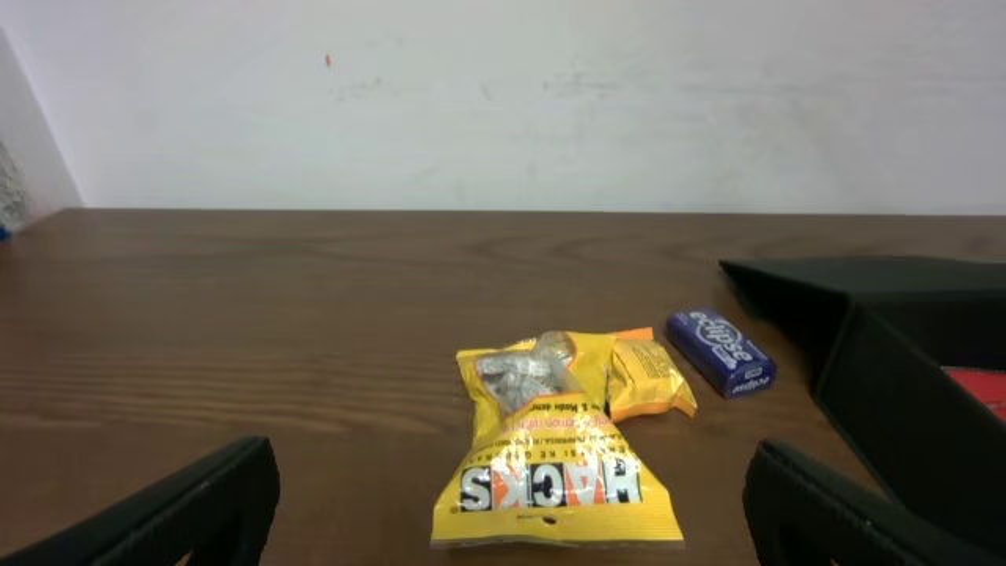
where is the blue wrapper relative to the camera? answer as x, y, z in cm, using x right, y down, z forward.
[15.0, 5.2, 33.9]
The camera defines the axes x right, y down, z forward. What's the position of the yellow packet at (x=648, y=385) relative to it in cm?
[8.8, 6.3, 31.7]
